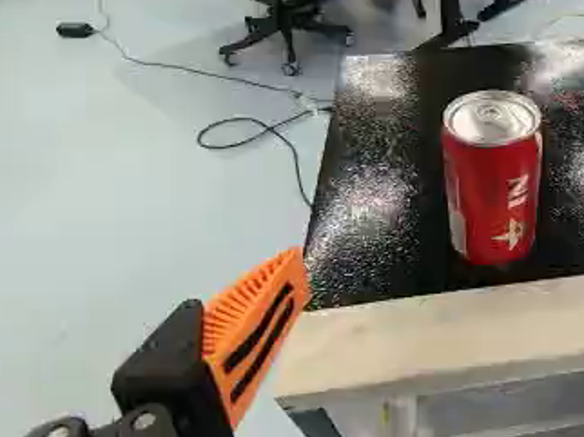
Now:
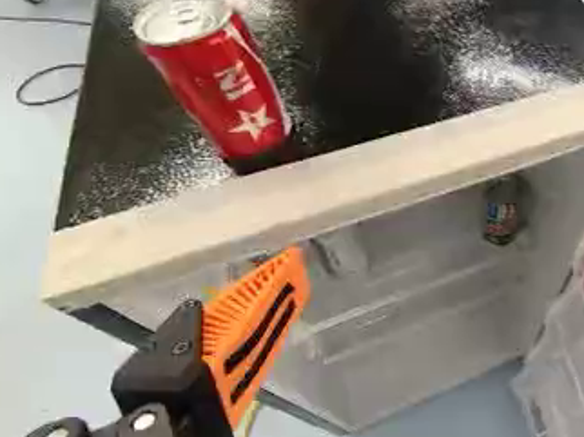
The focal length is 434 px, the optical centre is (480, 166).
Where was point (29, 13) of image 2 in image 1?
[224, 72]
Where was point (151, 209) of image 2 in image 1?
[392, 307]
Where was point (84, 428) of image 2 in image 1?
on the gripper
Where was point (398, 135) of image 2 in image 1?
out of view
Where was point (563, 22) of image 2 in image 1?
out of view
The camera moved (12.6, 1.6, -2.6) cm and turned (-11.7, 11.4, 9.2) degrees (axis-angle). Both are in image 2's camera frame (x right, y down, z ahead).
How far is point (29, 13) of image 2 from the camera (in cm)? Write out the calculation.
Same point in image 1: (224, 72)
Lens distortion: too large to triangulate
Estimated depth: about 168.4 cm
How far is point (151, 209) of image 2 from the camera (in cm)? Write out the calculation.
Same point in image 1: (392, 307)
Lens distortion: small
Without the rotation = (392, 307) rotated by (11.7, -11.4, -9.2) degrees = (321, 238)
Shift in x = 321 - 151 = 170 px
Pixels from centre = 321 - 480 = -159 px
Depth = (focal length * move right - pixels from centre * move ahead) / shift = (434 * 12.6 - (-159) * (-2.6)) / 170 = (5468.4 - 413.4) / 170 = 5055 / 170 = 29.7 cm
